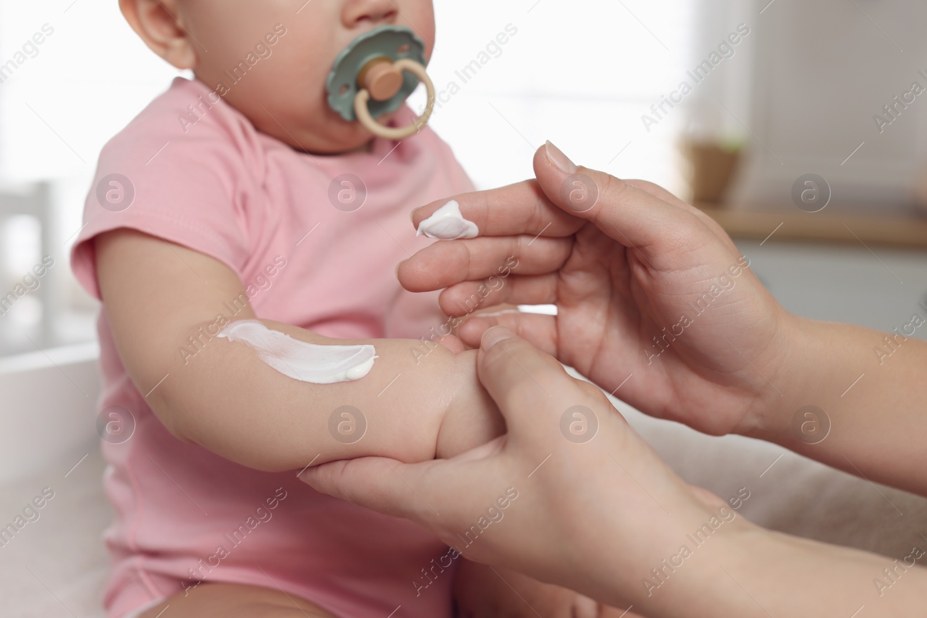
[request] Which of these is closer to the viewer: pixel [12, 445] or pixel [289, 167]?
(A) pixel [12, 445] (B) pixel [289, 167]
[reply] B
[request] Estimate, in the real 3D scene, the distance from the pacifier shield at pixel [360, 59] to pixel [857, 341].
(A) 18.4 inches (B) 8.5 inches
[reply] B
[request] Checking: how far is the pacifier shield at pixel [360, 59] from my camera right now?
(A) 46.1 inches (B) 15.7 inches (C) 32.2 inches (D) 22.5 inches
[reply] B
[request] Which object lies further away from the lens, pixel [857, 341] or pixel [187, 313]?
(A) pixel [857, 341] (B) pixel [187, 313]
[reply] A
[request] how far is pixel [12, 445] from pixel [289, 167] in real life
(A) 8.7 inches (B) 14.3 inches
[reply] A
